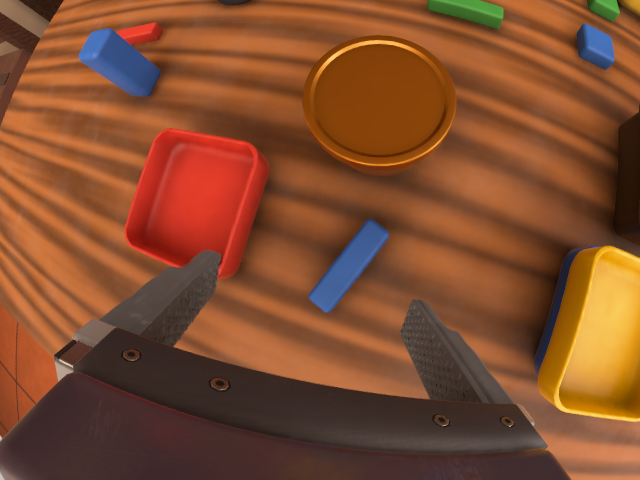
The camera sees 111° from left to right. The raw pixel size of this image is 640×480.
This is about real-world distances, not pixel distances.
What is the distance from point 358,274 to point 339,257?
1.6 centimetres

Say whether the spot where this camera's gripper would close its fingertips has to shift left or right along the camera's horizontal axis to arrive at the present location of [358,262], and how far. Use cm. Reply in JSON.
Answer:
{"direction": "right", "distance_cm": 2.8}

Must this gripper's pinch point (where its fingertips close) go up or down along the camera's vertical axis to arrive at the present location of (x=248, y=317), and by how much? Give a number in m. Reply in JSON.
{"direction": "down", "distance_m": 0.025}

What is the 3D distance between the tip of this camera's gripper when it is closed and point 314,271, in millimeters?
46

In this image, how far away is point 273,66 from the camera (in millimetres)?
250

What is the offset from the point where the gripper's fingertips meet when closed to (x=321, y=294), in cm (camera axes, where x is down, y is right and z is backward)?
(0.3, 0.4, -2.6)

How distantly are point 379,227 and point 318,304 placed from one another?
0.063m

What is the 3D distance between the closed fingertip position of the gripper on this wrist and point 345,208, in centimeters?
7.3

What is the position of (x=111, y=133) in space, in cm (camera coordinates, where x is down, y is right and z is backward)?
(-10.9, -21.4, -28.0)

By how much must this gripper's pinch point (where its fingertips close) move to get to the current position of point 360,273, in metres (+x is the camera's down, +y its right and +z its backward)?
(-0.011, 0.029, -0.025)

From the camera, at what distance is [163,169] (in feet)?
0.823

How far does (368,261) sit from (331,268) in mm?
24

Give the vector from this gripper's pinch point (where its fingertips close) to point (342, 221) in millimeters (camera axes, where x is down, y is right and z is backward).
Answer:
(-45, 19, -44)

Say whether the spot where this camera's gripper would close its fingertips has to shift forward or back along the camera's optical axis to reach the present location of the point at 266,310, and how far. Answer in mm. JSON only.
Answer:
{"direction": "forward", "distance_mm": 48}

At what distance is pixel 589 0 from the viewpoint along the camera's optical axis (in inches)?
7.47

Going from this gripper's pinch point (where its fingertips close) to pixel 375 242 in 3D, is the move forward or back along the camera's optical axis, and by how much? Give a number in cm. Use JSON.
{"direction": "forward", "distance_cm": 2.2}

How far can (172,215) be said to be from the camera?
25.1 centimetres

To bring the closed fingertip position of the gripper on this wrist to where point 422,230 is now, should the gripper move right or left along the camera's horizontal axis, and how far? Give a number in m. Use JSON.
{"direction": "right", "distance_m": 0.073}

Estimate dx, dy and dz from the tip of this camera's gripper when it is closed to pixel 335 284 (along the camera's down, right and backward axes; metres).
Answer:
(-0.004, 0.013, -0.025)

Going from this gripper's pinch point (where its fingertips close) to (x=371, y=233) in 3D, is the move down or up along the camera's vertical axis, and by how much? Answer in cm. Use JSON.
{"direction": "up", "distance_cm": 3.6}
